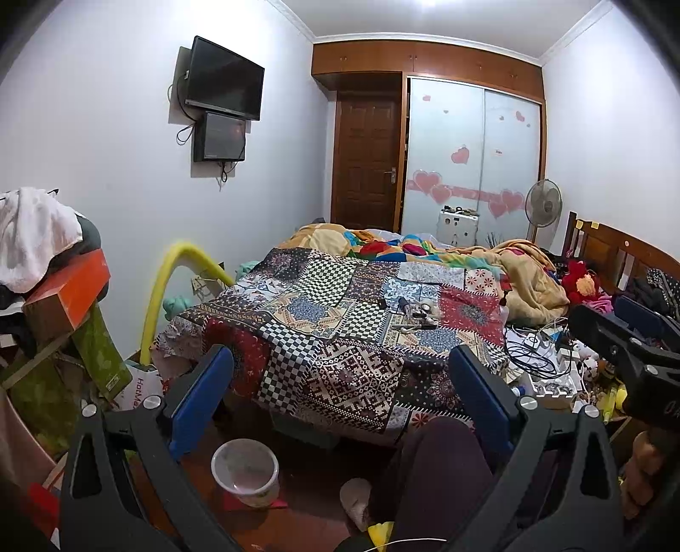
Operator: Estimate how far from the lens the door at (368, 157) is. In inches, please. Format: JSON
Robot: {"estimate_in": 118.4}
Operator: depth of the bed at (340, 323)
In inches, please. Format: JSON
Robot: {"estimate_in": 28.2}
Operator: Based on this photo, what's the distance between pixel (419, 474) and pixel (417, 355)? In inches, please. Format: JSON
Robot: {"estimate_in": 12.6}
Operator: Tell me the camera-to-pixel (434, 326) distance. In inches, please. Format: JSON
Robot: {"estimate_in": 27.6}
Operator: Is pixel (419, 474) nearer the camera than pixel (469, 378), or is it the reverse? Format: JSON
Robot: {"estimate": "pixel (469, 378)"}
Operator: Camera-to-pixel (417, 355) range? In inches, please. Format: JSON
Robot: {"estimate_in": 23.2}
